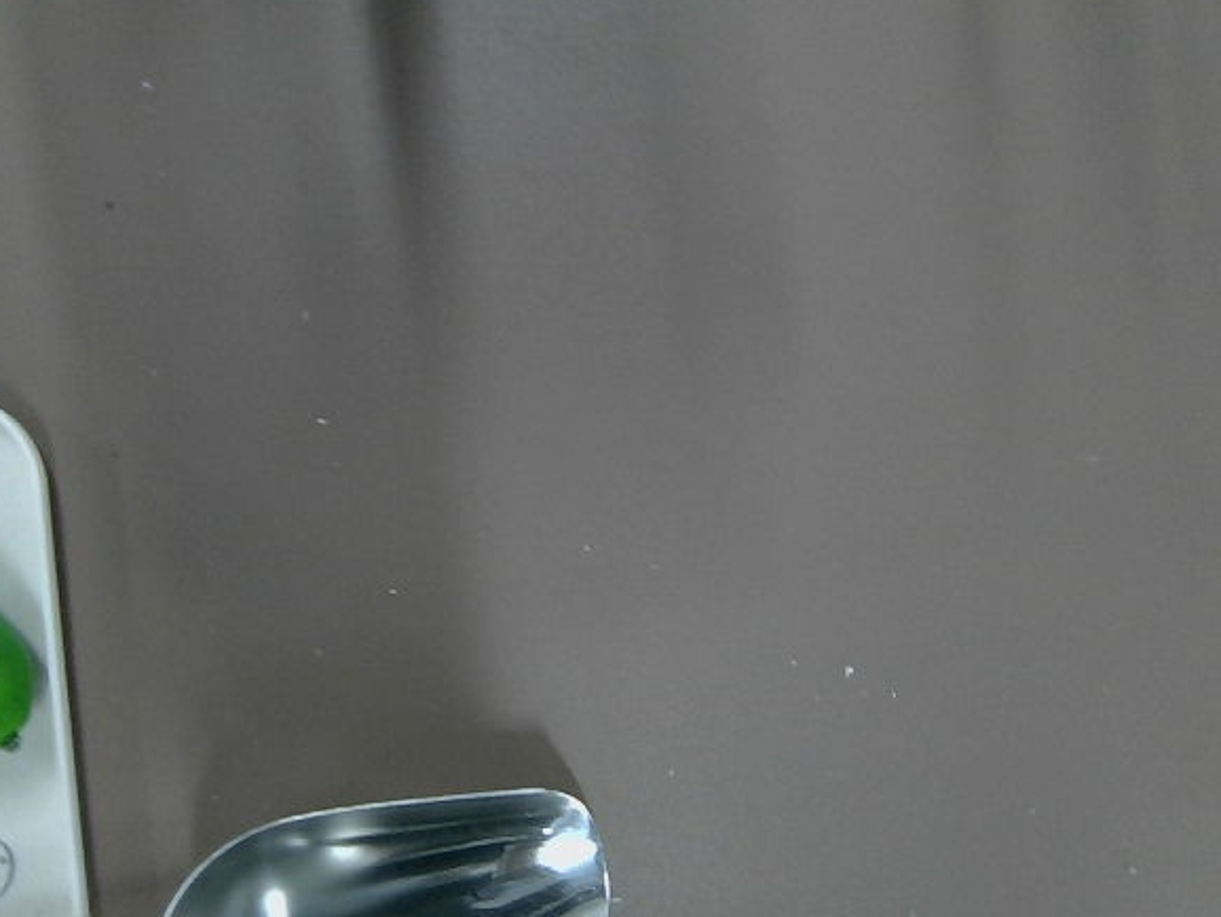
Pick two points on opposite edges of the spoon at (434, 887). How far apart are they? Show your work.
Real span ≈ 14.0 cm
Edge pixels: (180, 887), (607, 887)
Apparent span = 607 - 180 = 427 px
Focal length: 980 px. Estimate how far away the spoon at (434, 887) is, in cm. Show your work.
Distance = focal length × real span / apparent span = 980 × 14.0 / 427 = 32.1 cm
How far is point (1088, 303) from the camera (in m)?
0.332
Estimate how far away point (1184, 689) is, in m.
0.335
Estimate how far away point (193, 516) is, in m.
0.344
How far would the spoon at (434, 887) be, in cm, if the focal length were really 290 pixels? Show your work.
Distance = focal length × real span / apparent span = 290 × 14.0 / 427 = 9.5 cm
